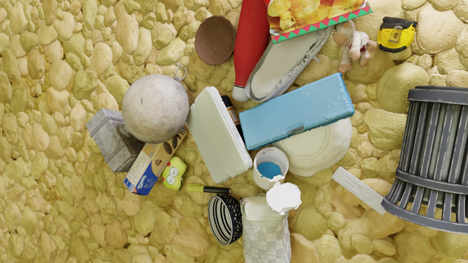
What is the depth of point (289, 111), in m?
0.67
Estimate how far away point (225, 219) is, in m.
0.80
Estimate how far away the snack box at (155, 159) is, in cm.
87.7
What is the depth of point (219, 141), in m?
0.78
